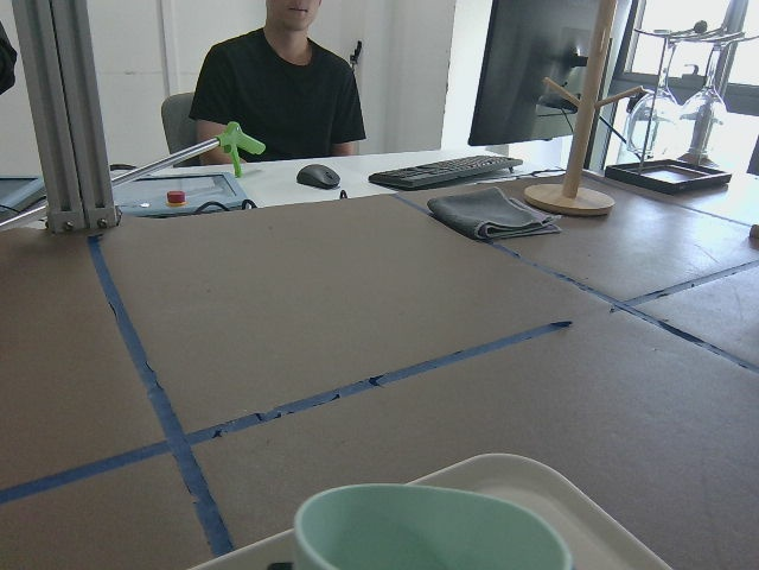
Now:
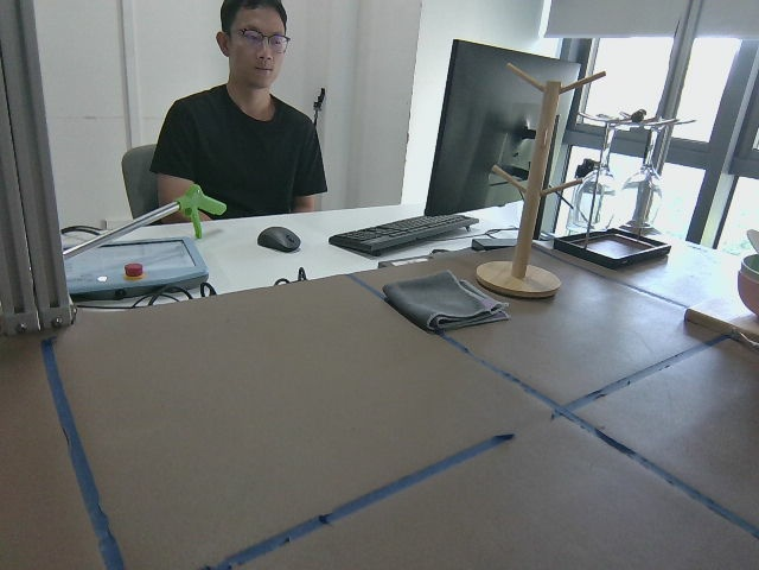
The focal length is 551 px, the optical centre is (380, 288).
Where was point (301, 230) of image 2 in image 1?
[340, 170]
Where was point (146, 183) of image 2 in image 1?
[185, 130]
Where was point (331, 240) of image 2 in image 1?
[371, 178]
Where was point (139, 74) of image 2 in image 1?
[176, 28]
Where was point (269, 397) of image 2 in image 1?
[315, 286]
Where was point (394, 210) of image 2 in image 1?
[434, 154]
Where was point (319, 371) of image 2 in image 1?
[365, 267]
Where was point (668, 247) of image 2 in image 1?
[728, 175]
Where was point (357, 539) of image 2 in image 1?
[410, 399]
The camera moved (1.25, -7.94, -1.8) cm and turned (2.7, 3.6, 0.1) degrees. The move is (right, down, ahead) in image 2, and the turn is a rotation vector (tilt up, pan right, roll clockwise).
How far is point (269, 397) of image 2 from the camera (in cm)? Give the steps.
In image 1: (315, 286)
Lens distortion: small
Without the rotation = (315, 286) rotated by (-2.7, -3.6, -0.1) degrees = (280, 312)
Disparity in y = 312 − 397 = -85 px
Pixels from centre = 312 − 288 = 24 px
Depth = (focal length × move down − pixels from centre × move ahead) / disparity = (551 × (-7.94) − 24 × (-1.8)) / (-85) = (-4374.94 − (-43.2)) / (-85) = -4331.74 / (-85) = 51.0 cm
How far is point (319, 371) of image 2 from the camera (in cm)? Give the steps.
In image 1: (365, 267)
Lens distortion: small
Without the rotation = (365, 267) rotated by (-2.7, -3.6, -0.1) degrees = (330, 293)
Disparity in y = 293 − 371 = -78 px
Pixels from centre = 293 − 288 = 5 px
Depth = (focal length × move down − pixels from centre × move ahead) / disparity = (551 × (-7.94) − 5 × (-1.8)) / (-78) = (-4374.94 − (-9)) / (-78) = -4365.94 / (-78) = 56.0 cm
